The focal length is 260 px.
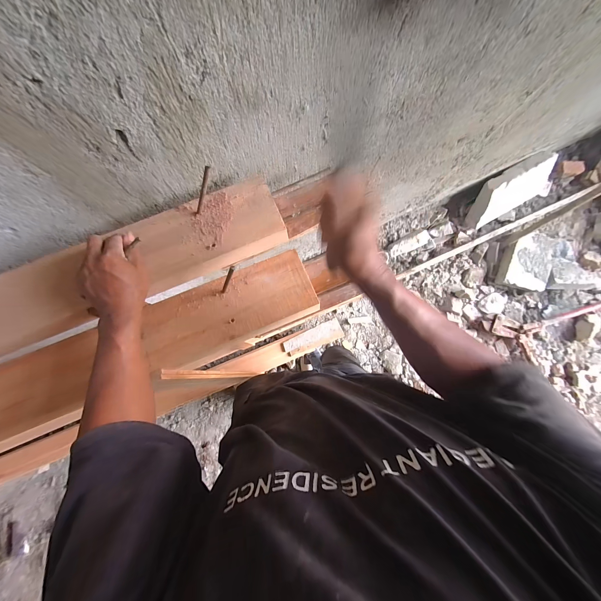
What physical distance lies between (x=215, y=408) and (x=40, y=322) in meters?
0.96

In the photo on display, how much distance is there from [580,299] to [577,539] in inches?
66.12

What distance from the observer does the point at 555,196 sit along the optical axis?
1.33 metres

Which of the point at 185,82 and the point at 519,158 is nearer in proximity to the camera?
the point at 185,82

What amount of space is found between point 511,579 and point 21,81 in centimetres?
48.3

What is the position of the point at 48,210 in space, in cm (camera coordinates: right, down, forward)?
(-34.8, -12.4, 35.9)

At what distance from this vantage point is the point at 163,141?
33.4 centimetres

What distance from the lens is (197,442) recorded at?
4.167ft

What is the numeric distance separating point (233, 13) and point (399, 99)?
0.33 metres

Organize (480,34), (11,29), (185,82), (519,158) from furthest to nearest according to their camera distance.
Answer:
(519,158) → (480,34) → (185,82) → (11,29)

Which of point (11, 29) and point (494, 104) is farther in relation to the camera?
point (494, 104)

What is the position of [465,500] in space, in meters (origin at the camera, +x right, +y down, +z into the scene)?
(0.103, 0.125, 0.163)

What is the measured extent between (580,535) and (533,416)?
91 millimetres

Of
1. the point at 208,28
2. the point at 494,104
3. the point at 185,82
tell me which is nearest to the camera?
the point at 208,28

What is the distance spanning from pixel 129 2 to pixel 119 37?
28 mm

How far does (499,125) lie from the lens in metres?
0.73

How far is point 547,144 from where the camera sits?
3.653ft

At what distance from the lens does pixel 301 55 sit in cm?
30.3

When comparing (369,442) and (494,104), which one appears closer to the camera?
(369,442)

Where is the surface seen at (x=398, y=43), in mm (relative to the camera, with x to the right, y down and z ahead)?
(129, -339, 343)

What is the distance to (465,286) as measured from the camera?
1.33 m

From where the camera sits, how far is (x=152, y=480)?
253 mm

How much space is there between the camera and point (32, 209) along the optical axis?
34.6cm
